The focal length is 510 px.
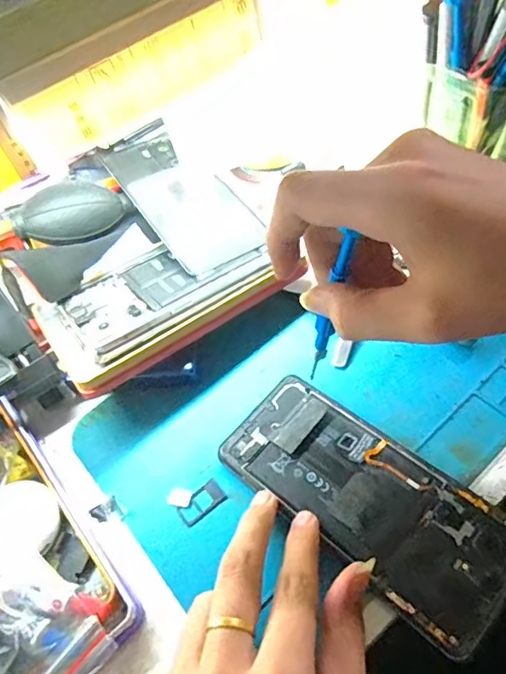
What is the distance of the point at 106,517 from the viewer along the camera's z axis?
30.0 cm

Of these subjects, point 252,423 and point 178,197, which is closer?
point 252,423

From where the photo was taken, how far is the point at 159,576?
11.02 inches

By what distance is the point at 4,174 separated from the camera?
256 millimetres

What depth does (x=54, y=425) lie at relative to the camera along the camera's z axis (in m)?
0.350

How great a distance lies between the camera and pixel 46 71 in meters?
0.249

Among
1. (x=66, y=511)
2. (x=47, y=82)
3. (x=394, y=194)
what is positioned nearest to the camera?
(x=394, y=194)

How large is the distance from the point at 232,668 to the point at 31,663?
10.9 cm

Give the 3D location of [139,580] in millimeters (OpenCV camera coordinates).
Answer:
(-62, 133, 279)

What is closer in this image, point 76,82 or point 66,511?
point 76,82

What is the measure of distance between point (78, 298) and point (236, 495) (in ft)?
0.596

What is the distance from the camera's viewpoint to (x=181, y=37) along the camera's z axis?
0.278 meters

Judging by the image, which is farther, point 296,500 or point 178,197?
point 178,197

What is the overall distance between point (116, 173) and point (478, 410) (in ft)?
1.075

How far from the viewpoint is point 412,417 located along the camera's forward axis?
31.0 centimetres

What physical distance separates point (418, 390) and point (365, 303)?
127 mm

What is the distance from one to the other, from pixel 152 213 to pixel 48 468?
0.655 ft

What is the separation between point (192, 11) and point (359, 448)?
10.12 inches

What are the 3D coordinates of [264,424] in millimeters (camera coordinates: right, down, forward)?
(7, 53, 313)

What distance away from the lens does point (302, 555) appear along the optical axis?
0.807 ft

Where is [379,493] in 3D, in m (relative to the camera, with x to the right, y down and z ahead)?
(0.068, 0.084, 0.277)

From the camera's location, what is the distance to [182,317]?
0.343m

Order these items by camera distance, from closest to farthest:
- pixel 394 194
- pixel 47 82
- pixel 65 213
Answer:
pixel 394 194 → pixel 47 82 → pixel 65 213
